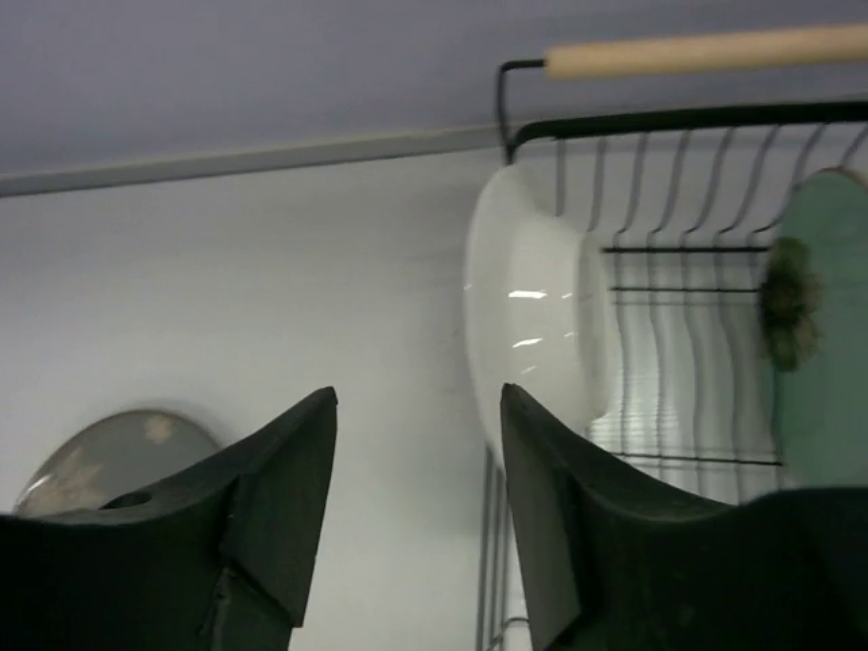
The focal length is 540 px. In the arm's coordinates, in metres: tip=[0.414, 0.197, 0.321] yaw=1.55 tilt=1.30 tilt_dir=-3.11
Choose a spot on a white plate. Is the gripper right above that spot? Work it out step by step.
White plate: pixel (536, 327)
Going straight down, the gripper lands at: (507, 506)
Offset right in the image ≈ 0.034 m
Offset up in the image ≈ 0.066 m
Image right, in the arm's axes = (cos(yaw), sin(yaw)) = (cos(1.55), sin(1.55)) = (0.021, 1.000)
Image up, in the arm's axes = (-sin(yaw), cos(yaw)) = (-1.000, 0.021)
Move = offset right × image right + offset up × image up = 0.034 × (0.021, 1.000) + 0.066 × (-1.000, 0.021) = (-0.065, 0.035) m
Goal = tip + move = (0.414, 0.197) + (-0.065, 0.035) = (0.349, 0.232) m
Distance to move = √((-0.065)² + 0.035²) = 0.074 m
Lined up (within 0.02 m)? 0.074 ≥ 0.02, so no
